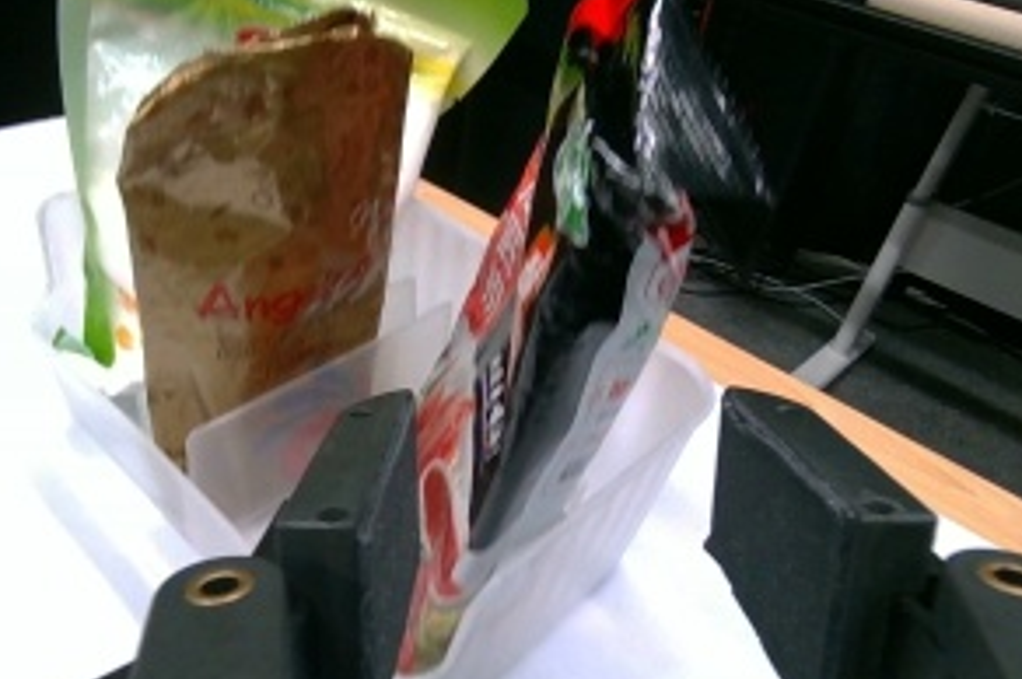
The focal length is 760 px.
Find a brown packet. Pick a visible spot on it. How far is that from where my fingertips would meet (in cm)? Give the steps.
Where the fingertips would meet: pixel (562, 439), depth ≈ 11.2 cm
Brown packet: pixel (264, 131), depth ≈ 19.8 cm
Ahead = object depth - fingertip depth = 19.8 - 11.2 = 8.6 cm
Right of the fingertips ≈ -7.1 cm
Down from the fingertips ≈ -7.6 cm
Straight-line distance = √(ahead² + right² + down²) = √(8.6² + (-7.1)² + (-7.6)²) = 13.5 cm
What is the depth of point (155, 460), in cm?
24.6
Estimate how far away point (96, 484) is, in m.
0.295
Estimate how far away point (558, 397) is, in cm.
15.1
